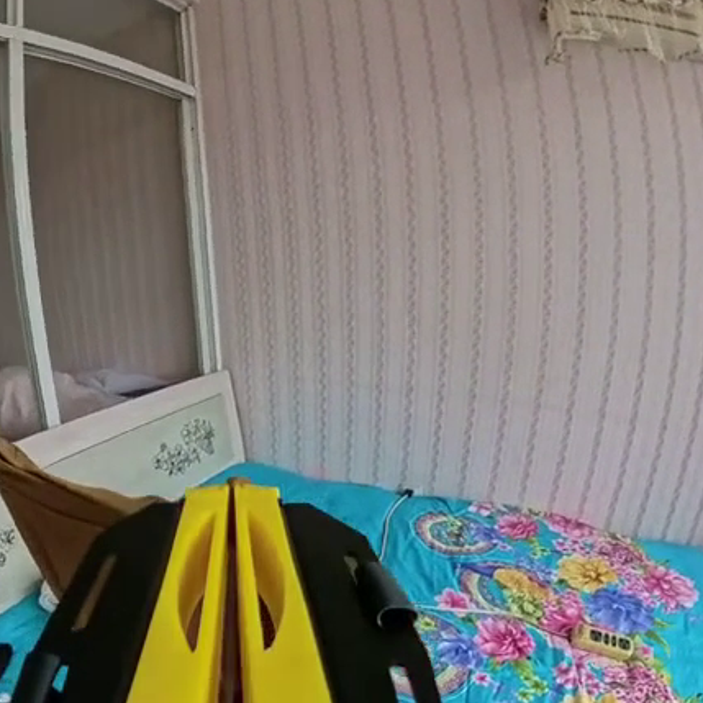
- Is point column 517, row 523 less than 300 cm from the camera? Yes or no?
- Yes.
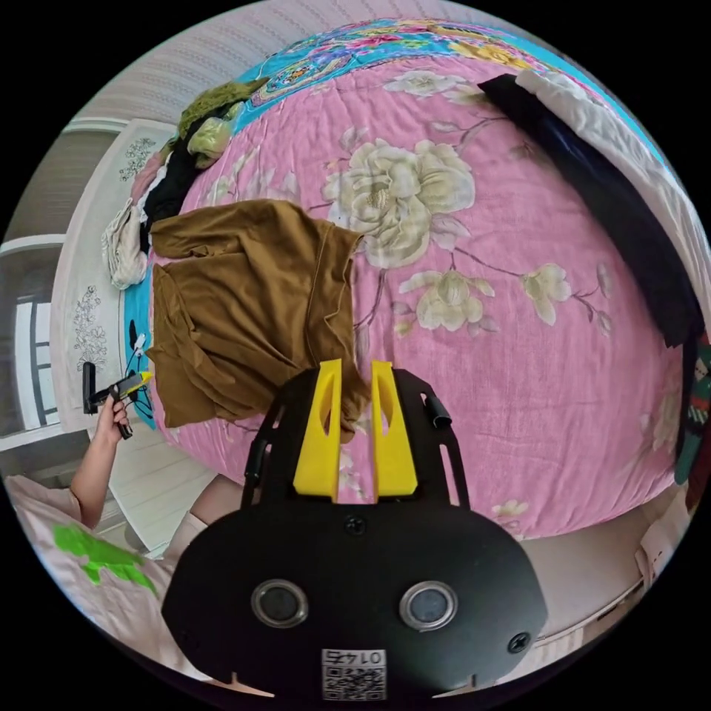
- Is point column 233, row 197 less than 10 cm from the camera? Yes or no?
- No.
